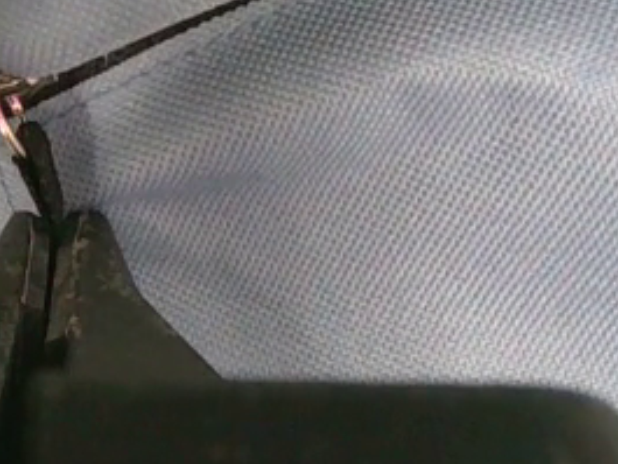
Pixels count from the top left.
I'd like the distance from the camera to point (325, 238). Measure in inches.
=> approximately 6.1 inches
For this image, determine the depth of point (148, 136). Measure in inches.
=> approximately 6.0 inches
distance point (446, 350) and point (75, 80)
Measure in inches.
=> approximately 2.6 inches
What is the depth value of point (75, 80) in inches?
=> approximately 5.8 inches
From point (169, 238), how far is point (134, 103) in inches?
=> approximately 0.9 inches
